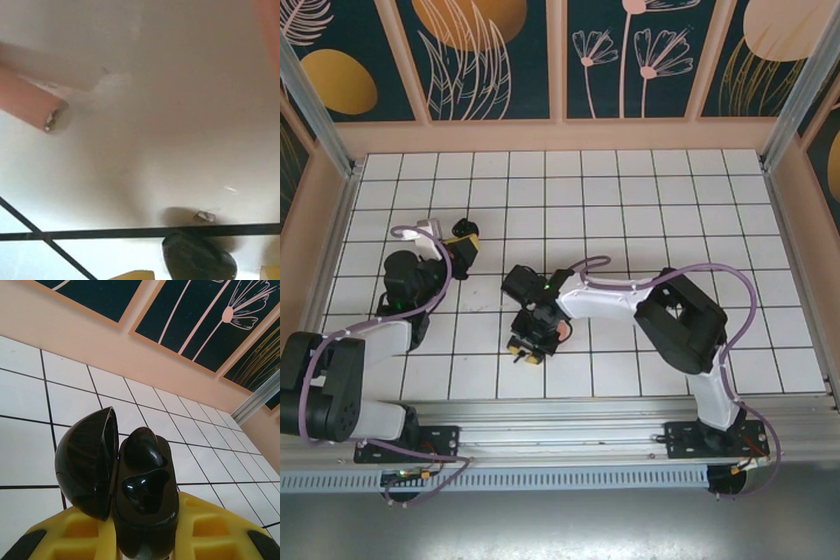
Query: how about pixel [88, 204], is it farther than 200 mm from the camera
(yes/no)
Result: no
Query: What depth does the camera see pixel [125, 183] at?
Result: about 87 mm
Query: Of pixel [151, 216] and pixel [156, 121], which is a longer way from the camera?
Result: pixel [151, 216]
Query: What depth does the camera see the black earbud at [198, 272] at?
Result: about 87 mm
